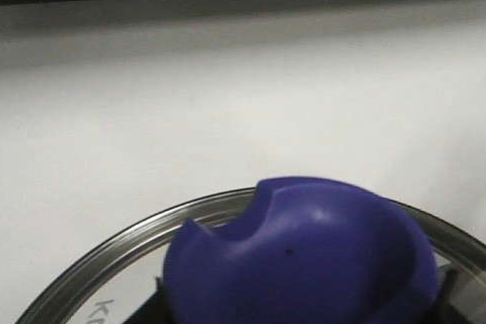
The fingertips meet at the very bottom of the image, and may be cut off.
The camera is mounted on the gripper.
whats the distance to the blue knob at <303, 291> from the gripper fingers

1.0 centimetres

